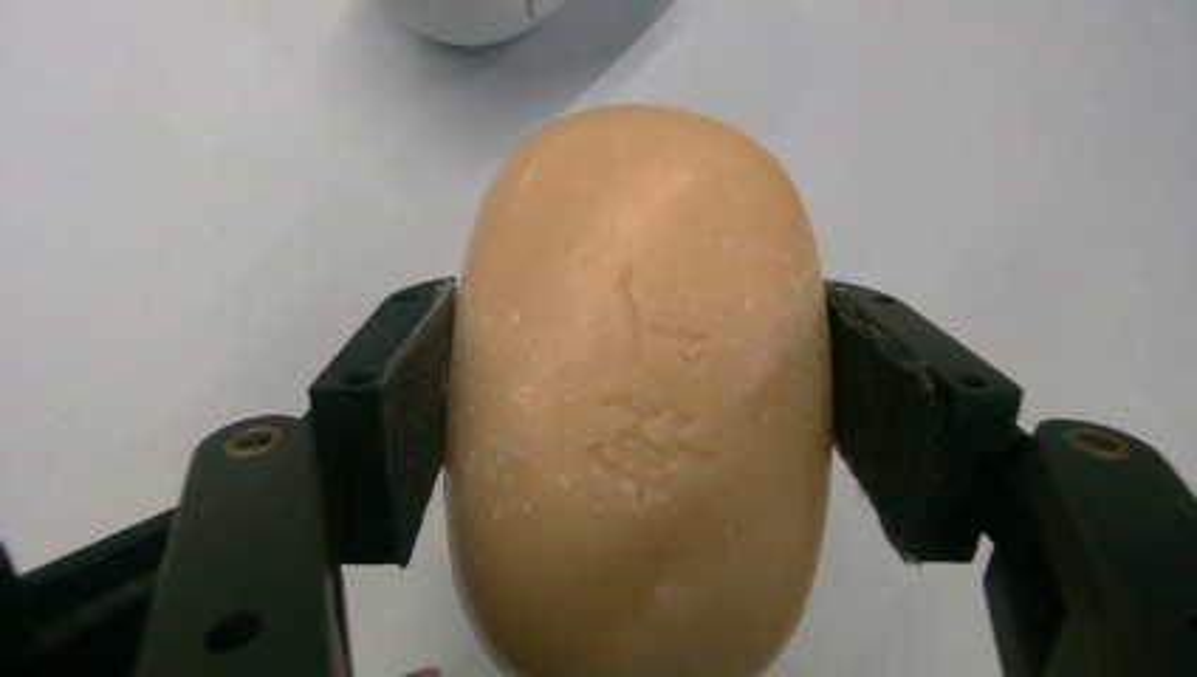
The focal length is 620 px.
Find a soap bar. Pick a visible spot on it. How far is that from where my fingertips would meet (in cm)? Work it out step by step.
Where the fingertips would meet: pixel (625, 312), depth ~ 10.8 cm
Soap bar: pixel (636, 455), depth ~ 7.6 cm
Forward = object depth - fingertip depth = 7.6 - 10.8 = -3.2 cm
Right of the fingertips ~ 0.0 cm
Down from the fingertips ~ 1.9 cm
Total distance = sqrt(forward**2 + right**2 + down**2) = sqrt((-3.2)**2 + 0.0**2 + 1.9**2) = 3.7 cm
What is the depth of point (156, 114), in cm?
21.5
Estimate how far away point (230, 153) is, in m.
0.211
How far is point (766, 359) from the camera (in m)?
0.081
